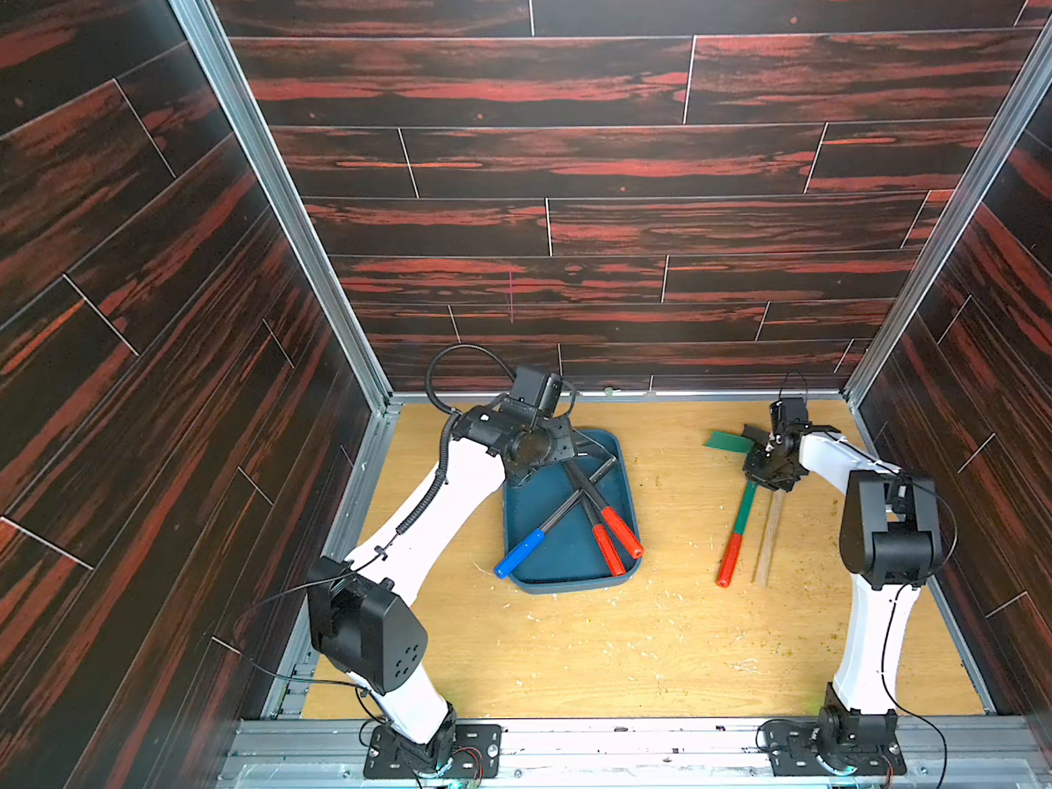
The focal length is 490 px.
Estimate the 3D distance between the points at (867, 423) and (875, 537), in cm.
76.2
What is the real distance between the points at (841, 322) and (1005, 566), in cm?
56.7
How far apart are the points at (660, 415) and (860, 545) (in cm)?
67.3
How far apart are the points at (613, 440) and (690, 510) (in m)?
0.22
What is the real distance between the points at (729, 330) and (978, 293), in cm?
43.6
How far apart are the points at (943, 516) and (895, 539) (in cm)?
48.6
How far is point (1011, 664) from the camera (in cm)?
80.0
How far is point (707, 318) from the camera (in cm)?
107.5
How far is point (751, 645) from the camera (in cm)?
85.7
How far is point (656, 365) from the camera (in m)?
1.19
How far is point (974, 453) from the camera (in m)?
0.86
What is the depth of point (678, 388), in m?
1.27
